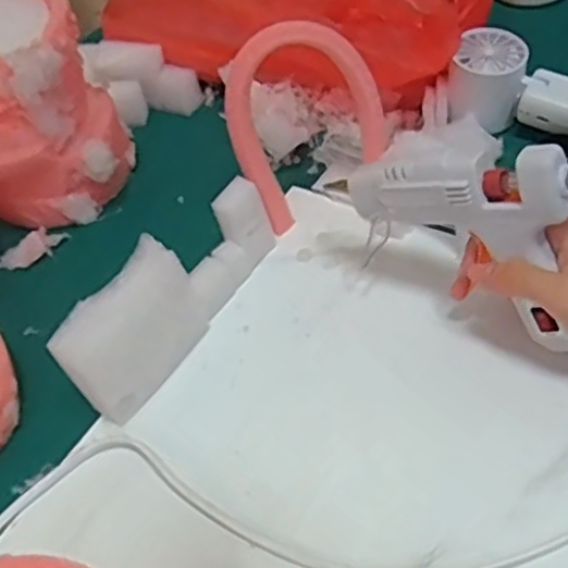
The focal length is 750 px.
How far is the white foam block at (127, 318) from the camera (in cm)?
38.8
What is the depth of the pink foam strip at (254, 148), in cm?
44.1
